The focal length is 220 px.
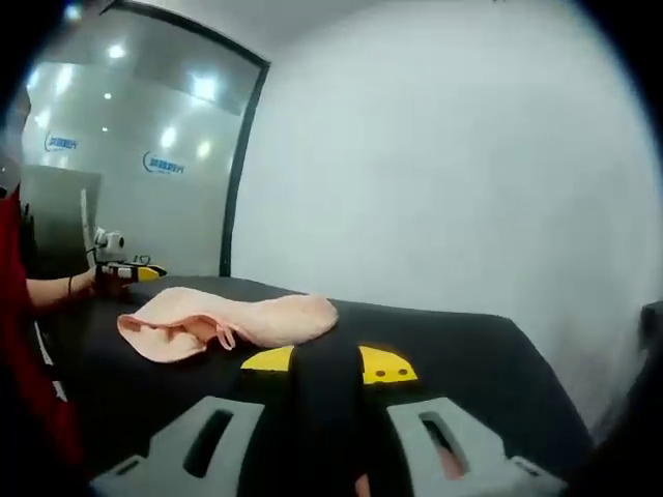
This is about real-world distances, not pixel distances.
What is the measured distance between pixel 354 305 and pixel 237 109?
1355 millimetres

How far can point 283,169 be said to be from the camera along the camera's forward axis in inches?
37.49

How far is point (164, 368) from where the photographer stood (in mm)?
153

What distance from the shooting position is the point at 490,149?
1.544 feet

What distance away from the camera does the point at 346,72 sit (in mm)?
793

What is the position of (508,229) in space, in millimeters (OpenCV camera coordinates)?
(479, -50, 446)

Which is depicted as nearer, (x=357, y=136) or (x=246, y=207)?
(x=357, y=136)

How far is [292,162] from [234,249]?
581 mm

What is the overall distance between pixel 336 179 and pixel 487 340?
69.2 cm

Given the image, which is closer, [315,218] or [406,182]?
[406,182]

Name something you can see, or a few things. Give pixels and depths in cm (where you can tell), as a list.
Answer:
- table (455,335): 32.4 cm
- glass partition (124,155)

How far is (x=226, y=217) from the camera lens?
1.15 metres

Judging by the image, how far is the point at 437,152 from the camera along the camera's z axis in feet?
1.88

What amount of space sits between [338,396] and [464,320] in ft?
1.31

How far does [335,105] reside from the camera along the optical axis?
814 mm

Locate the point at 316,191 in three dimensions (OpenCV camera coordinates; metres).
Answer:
(-0.054, -0.221, 0.828)

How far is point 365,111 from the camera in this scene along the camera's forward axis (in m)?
0.73

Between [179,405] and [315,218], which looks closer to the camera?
[179,405]
